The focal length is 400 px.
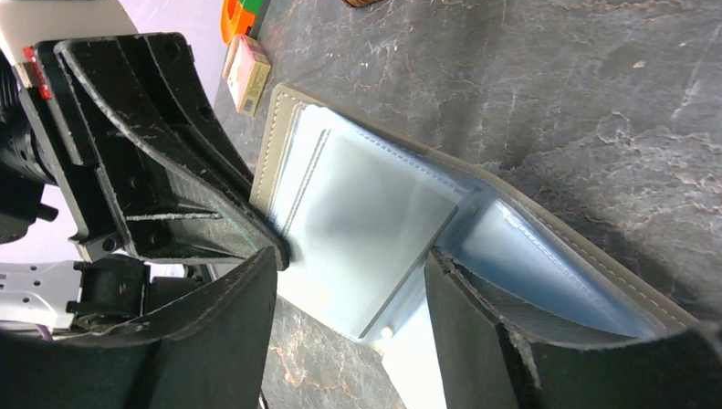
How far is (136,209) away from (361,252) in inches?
4.33

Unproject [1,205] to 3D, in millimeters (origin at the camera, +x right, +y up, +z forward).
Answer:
(-216, -1, 231)

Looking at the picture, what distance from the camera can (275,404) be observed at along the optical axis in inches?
12.56

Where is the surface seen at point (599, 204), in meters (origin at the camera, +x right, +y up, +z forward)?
(0.083, 0.000, 0.138)

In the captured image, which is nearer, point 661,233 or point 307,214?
point 661,233

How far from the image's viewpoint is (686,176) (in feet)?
0.39

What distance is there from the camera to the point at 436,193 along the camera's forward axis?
0.13 m

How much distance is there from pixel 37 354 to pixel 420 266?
12.0cm

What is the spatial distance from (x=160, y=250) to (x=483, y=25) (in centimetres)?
19.3

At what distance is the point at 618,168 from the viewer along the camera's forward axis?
134 millimetres

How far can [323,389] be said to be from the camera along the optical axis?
263 mm

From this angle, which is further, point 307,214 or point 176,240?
point 176,240

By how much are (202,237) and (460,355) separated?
0.13 m

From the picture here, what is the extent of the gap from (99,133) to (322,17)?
0.24 meters

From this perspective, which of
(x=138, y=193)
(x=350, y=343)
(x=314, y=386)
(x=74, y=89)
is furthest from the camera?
(x=314, y=386)

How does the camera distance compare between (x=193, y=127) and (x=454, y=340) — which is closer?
(x=454, y=340)

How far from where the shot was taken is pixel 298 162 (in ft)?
0.48

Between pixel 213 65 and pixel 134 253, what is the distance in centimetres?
59.4

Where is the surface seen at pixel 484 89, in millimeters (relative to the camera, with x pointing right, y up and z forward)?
(58, 55, 188)

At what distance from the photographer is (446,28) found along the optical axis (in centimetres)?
21.4

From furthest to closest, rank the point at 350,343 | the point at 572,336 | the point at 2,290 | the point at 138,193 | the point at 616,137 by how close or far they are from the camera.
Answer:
the point at 2,290
the point at 350,343
the point at 138,193
the point at 616,137
the point at 572,336

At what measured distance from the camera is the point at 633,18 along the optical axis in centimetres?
13.7

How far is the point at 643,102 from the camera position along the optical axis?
5.16 inches
